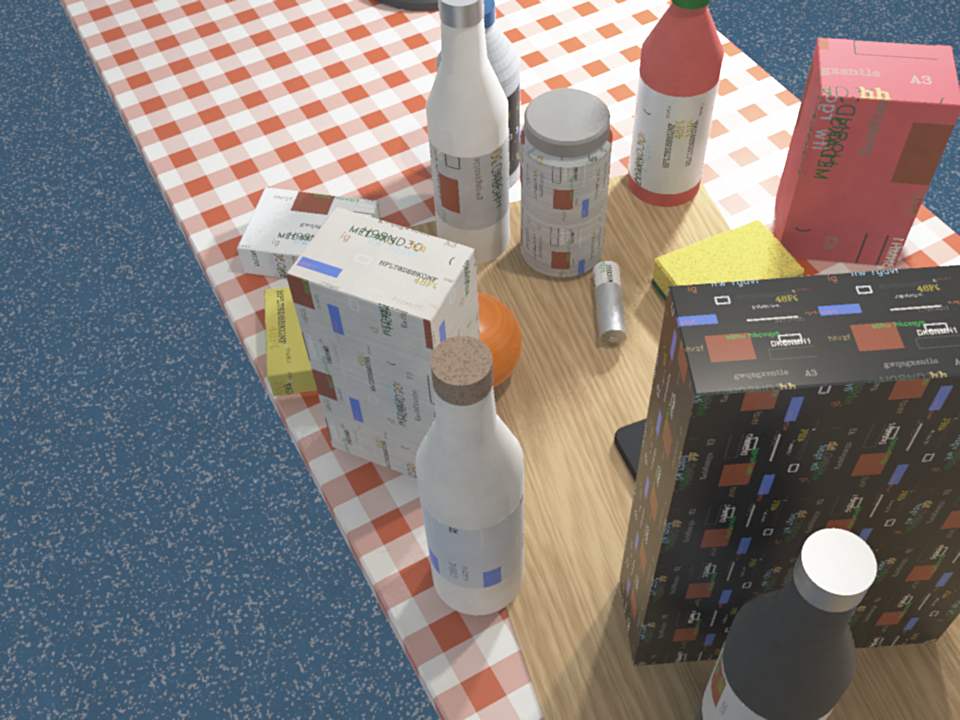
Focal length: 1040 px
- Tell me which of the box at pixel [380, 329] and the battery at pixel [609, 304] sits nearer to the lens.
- The box
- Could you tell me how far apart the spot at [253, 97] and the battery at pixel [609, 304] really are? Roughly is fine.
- 43 cm
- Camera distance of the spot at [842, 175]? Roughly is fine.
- 77 cm
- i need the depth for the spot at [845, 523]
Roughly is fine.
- 51 cm
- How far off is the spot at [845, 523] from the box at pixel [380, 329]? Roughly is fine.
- 27 cm
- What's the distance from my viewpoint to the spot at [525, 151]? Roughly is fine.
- 75 cm
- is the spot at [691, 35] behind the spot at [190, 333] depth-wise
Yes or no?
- No
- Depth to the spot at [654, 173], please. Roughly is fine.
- 85 cm
